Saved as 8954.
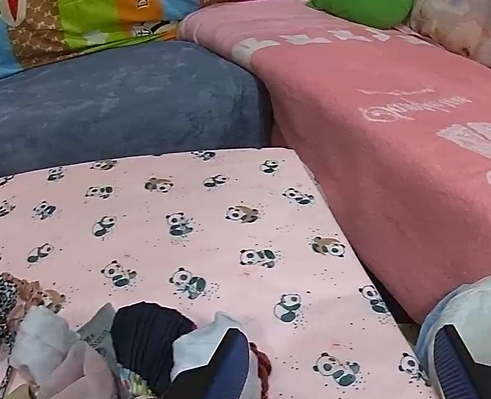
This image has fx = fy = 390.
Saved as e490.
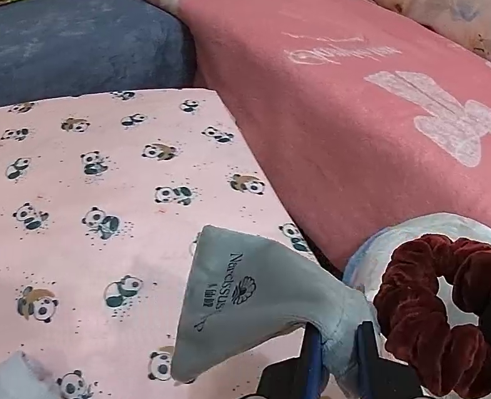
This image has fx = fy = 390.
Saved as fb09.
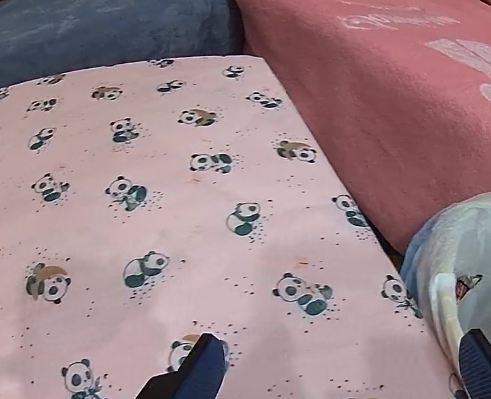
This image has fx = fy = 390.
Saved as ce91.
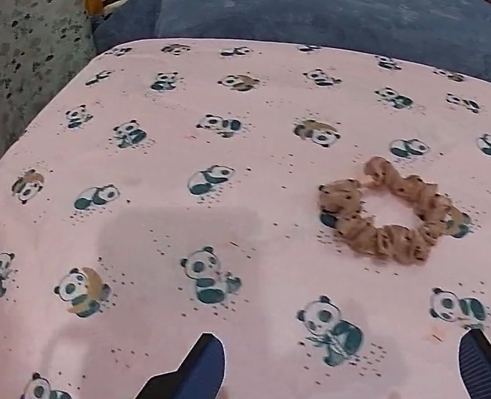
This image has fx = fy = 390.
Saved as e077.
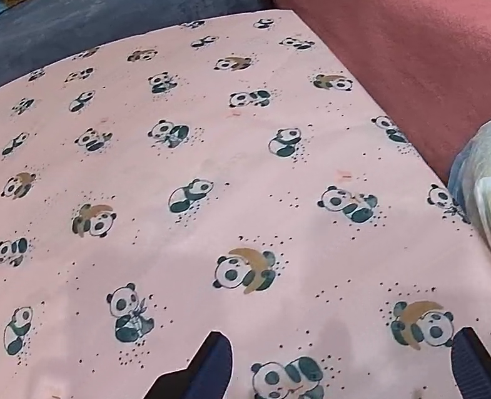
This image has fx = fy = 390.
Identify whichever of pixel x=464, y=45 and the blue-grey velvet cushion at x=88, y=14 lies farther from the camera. the blue-grey velvet cushion at x=88, y=14
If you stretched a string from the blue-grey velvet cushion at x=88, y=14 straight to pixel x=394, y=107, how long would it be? 544 millimeters
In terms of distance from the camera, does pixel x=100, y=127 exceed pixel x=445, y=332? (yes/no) yes
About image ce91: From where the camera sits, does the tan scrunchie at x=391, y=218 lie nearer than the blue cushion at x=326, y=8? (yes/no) yes
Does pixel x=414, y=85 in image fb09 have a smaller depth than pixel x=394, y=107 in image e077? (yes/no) yes
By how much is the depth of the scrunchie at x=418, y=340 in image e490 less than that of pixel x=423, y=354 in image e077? 43 millimeters
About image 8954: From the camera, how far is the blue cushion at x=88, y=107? 670 millimeters
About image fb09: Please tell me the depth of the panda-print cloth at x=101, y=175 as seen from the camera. 302 millimeters
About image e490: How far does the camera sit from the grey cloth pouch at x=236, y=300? 133 millimeters
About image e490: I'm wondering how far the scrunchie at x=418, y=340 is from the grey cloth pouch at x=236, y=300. 68 millimeters
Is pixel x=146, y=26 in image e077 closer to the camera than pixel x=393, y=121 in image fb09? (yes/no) no
